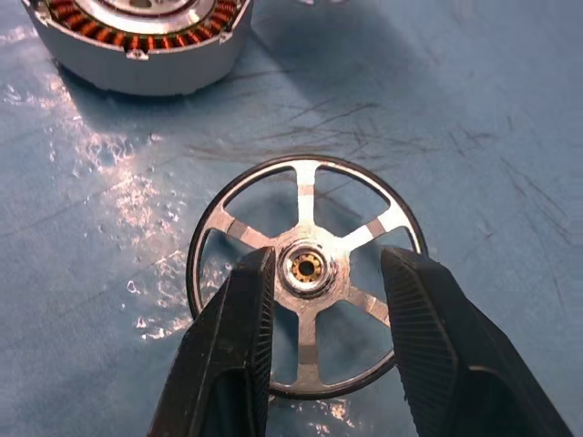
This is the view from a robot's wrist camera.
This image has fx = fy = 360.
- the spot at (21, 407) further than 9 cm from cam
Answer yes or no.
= yes
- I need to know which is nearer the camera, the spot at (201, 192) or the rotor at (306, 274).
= rotor at (306, 274)
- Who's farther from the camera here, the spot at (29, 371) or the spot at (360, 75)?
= spot at (360, 75)
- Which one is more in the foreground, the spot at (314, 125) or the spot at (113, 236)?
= spot at (113, 236)
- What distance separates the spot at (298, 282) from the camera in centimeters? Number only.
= 11
